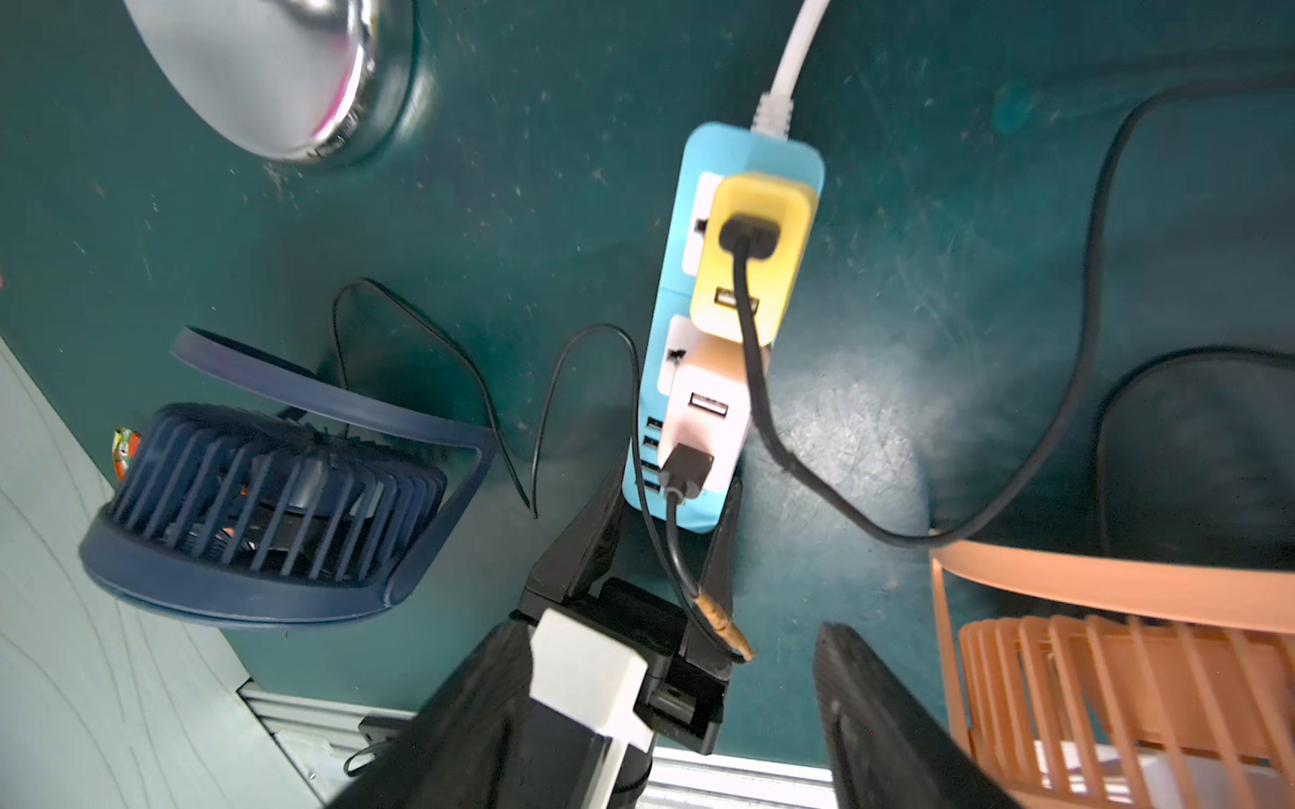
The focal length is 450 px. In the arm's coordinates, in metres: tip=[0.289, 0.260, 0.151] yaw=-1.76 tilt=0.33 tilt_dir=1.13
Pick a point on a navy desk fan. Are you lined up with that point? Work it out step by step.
Navy desk fan: at (263, 524)
Going straight down, the gripper lands at: (716, 486)
Offset right in the picture ~ -0.189 m
Offset up in the picture ~ -0.038 m
Picture right, in the arm's axes = (cos(yaw), sin(yaw)) = (cos(-1.76), sin(-1.76)) = (-0.188, -0.982)
Picture up, in the arm's axes = (-sin(yaw), cos(yaw)) = (0.982, -0.188)
Move = offset right * picture right + offset up * picture up = -0.189 * (-0.188, -0.982) + (-0.038) * (0.982, -0.188) = (-0.002, 0.193) m
Goal = tip + move = (0.289, 0.260) + (-0.002, 0.193) = (0.287, 0.453) m
Length of the move = sqrt((-0.002)**2 + 0.193**2) = 0.193 m
Lined up (within 0.02 m)? 0.193 >= 0.02, so no
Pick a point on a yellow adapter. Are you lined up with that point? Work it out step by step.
Yellow adapter: at (780, 200)
Going straight down, the gripper lands at: (716, 486)
Offset right in the picture ~ 0.011 m
Offset up in the picture ~ 0.084 m
Picture right, in the arm's axes = (cos(yaw), sin(yaw)) = (cos(-1.76), sin(-1.76)) = (-0.188, -0.982)
Picture up, in the arm's axes = (-sin(yaw), cos(yaw)) = (0.982, -0.188)
Move = offset right * picture right + offset up * picture up = 0.011 * (-0.188, -0.982) + 0.084 * (0.982, -0.188) = (0.080, -0.027) m
Goal = tip + move = (0.289, 0.260) + (0.080, -0.027) = (0.369, 0.233) m
Length of the move = sqrt(0.080**2 + (-0.027)**2) = 0.084 m
Lined up (within 0.02 m)? 0.084 >= 0.02, so no
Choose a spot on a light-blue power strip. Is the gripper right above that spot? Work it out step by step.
Light-blue power strip: at (726, 150)
Going straight down, the gripper lands at: (716, 486)
Offset right in the picture ~ -0.008 m (measured in the arm's xy plane; from this camera angle, the point appears right of the landing spot)
Offset up in the picture ~ 0.097 m
Picture right, in the arm's axes = (cos(yaw), sin(yaw)) = (cos(-1.76), sin(-1.76)) = (-0.188, -0.982)
Picture up, in the arm's axes = (-sin(yaw), cos(yaw)) = (0.982, -0.188)
Move = offset right * picture right + offset up * picture up = -0.008 * (-0.188, -0.982) + 0.097 * (0.982, -0.188) = (0.097, -0.010) m
Goal = tip + move = (0.289, 0.260) + (0.097, -0.010) = (0.386, 0.250) m
Length of the move = sqrt(0.097**2 + (-0.010)**2) = 0.098 m
Lined up (within 0.02 m)? 0.098 >= 0.02, so no
